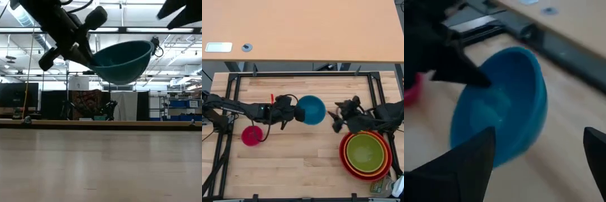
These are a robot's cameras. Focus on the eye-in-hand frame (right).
- If we only count the gripper's forward direction, how far is the blue bowl @ (500, 109) from the fingertips?
- 14.0cm
- Horizontally speaking, is the blue bowl @ (500, 109) right of the tool tip? Write 1 for yes and 0 for no.
- 0
